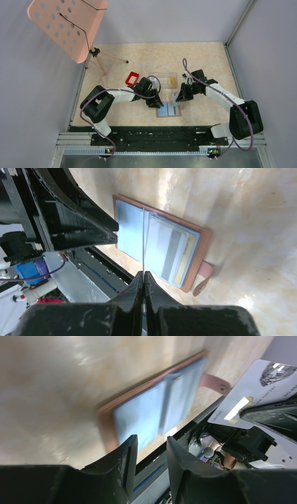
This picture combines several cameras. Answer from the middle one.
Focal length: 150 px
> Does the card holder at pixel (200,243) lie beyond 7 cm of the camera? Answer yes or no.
yes
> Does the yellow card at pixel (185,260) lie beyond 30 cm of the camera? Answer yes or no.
no
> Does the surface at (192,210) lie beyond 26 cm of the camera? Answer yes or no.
no
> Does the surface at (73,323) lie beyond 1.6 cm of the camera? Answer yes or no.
yes
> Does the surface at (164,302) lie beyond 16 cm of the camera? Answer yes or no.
no
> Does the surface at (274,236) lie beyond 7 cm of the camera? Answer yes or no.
yes
